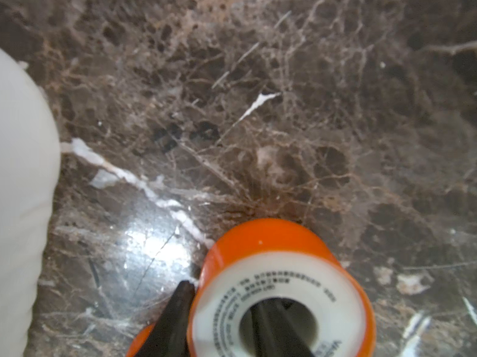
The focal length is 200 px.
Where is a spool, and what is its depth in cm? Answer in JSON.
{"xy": [269, 260], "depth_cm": 7.3}
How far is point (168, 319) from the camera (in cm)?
6.9
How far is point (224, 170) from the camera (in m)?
0.09
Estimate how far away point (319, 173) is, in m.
0.09
